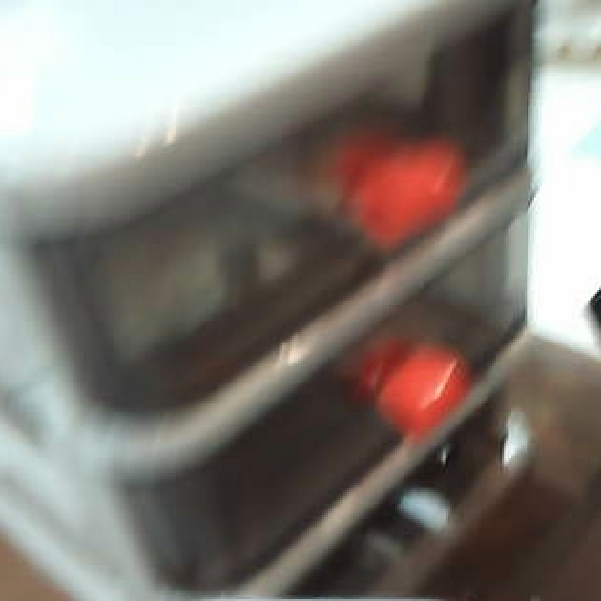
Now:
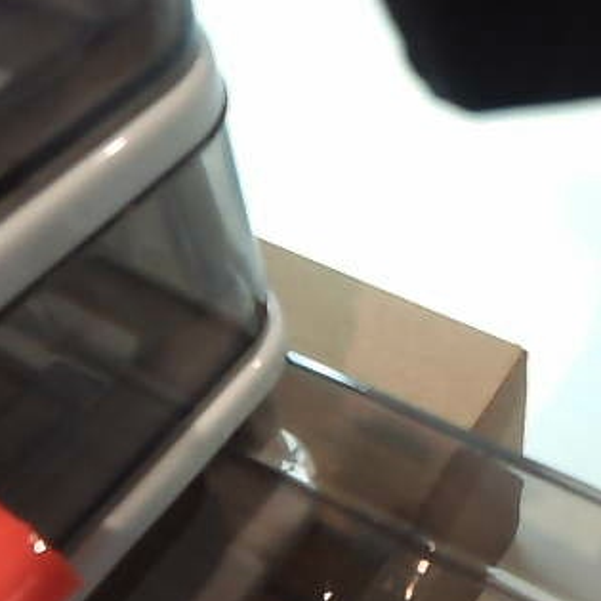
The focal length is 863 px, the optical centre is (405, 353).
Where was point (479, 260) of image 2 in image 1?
out of view
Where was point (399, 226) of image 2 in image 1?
[562, 336]
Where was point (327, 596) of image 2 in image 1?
[536, 518]
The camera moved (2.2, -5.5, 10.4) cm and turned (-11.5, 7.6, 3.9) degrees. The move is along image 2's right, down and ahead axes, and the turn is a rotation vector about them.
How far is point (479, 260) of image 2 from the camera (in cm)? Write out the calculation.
Match in image 1: out of view, so can't triangulate
Depth ≈ 35.5 cm
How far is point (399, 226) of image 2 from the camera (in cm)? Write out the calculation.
Match in image 1: (562, 336)
Lens distortion: small
With the camera's turn undone = (562, 336) rotated by (11.5, -7.6, -3.9) degrees = (441, 154)
Disparity in y = 154 - 226 = -72 px
Pixels from centre = 154 - 353 = -199 px
Depth = (focal length · move down - pixels from centre · move ahead) / disparity = (863 · (-5.5) - (-199) · 10.4) / (-72) = (-4746.5 - (-2069.6)) / (-72) = -2676.9 / (-72) = 37.2 cm
